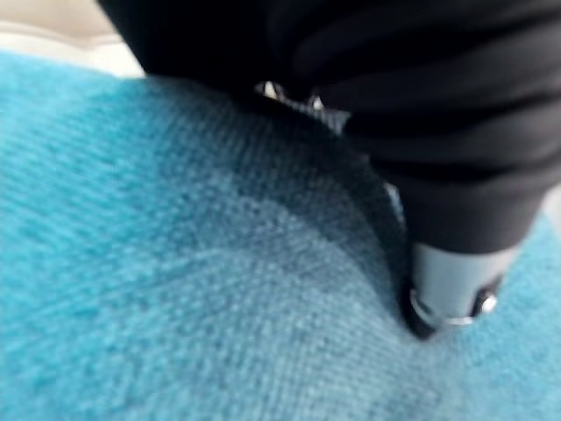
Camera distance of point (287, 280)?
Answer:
2.9in
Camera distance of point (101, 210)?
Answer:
2.4in
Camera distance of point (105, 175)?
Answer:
2.6in
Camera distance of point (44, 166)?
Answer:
2.4in
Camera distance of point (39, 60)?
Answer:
2.9in
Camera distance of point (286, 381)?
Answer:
2.6in
